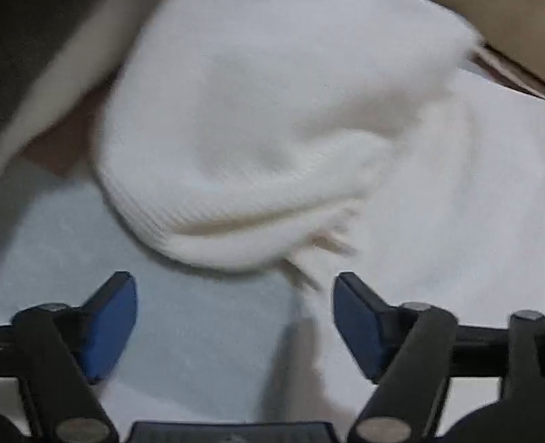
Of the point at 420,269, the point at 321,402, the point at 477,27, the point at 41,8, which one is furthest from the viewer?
the point at 477,27

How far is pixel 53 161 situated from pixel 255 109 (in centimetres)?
9.8

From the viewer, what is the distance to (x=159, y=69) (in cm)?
23.6

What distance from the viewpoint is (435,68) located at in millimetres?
247

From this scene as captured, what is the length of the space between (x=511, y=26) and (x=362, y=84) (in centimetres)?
23.9

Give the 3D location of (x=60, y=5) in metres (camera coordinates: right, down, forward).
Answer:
(-0.074, -0.075, 0.160)

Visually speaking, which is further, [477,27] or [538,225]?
[477,27]

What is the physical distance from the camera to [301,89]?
0.779ft

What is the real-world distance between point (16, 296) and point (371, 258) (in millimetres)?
164

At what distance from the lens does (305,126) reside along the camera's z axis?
23.6cm

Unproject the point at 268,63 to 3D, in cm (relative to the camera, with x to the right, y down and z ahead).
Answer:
(-0.2, -7.5, 23.9)

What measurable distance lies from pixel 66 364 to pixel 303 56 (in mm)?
195

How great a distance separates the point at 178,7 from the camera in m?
0.240

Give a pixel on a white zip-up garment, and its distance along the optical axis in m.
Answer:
(534, 254), 0.295 m

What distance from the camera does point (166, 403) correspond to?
0.620 feet

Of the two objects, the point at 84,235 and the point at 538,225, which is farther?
the point at 538,225

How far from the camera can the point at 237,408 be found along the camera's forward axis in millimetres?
196

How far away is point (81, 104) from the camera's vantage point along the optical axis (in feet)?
0.804
